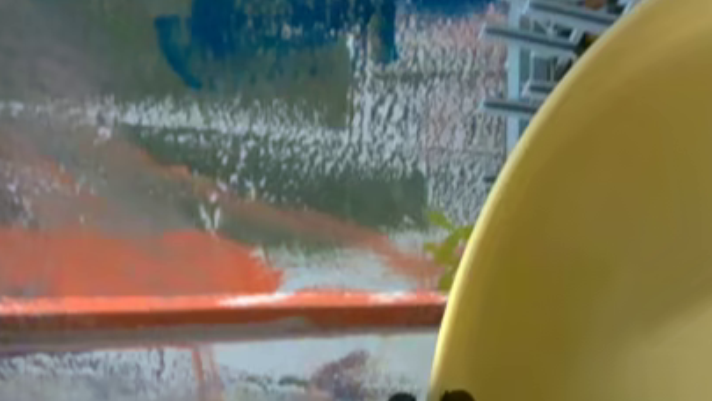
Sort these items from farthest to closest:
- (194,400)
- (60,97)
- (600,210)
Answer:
1. (194,400)
2. (60,97)
3. (600,210)

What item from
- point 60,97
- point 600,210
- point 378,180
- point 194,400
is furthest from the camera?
point 378,180

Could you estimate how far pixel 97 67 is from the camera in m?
0.434

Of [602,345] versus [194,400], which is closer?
[602,345]

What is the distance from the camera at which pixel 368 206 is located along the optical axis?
0.502 meters

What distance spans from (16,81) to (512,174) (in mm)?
418

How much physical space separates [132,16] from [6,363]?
0.852 ft

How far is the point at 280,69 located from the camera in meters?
0.476

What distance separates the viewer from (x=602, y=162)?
0.339ft

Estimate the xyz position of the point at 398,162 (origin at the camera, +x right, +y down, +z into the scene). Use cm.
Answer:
(3.9, -3.3, 50.9)

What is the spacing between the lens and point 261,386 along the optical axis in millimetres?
473

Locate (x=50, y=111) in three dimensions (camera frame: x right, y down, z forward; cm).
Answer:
(-21.1, -6.1, 42.4)

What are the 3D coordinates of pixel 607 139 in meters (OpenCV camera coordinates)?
(0.047, -0.011, 0.103)

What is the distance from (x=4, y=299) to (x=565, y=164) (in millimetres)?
426

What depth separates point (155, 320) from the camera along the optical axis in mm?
448

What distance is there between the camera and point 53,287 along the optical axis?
0.426m

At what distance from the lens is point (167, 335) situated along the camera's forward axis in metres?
0.451

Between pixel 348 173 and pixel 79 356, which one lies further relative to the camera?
pixel 348 173

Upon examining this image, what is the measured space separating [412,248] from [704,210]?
0.412 m

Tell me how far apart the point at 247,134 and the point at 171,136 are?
0.056m

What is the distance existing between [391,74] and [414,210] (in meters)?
0.121

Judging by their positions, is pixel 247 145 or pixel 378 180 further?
pixel 378 180

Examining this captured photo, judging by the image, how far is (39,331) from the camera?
1.389ft
